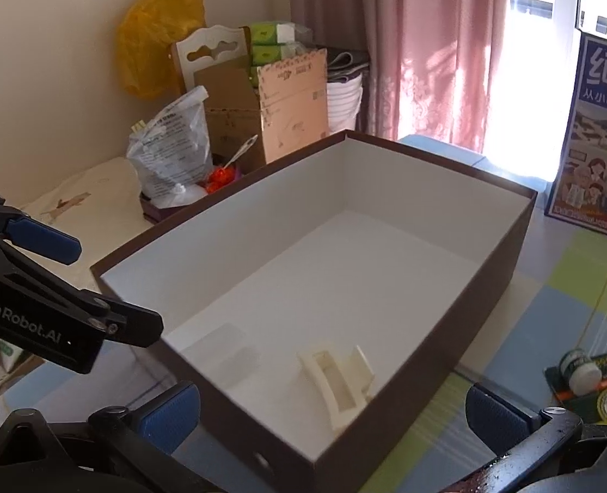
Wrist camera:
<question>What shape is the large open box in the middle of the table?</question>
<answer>Rectangular</answer>
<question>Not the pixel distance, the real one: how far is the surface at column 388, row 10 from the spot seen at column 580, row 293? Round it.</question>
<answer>about 139cm</answer>
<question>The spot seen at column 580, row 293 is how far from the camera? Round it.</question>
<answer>about 39cm</answer>
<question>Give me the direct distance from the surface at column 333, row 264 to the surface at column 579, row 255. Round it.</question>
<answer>about 33cm</answer>
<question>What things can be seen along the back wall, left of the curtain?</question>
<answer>Yellow bag, white chair back, cardboard box, plastic bag</answer>
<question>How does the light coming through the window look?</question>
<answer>Very bright and overexposed</answer>
